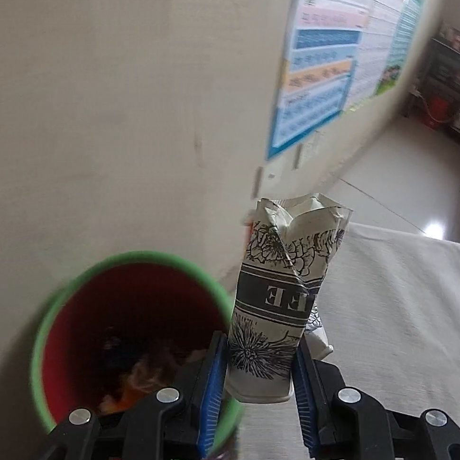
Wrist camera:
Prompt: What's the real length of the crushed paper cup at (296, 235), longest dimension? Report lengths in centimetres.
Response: 9.0

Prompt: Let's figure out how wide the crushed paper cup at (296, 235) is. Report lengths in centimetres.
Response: 3.0

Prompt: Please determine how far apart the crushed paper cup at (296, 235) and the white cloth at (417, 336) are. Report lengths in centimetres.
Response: 31.5

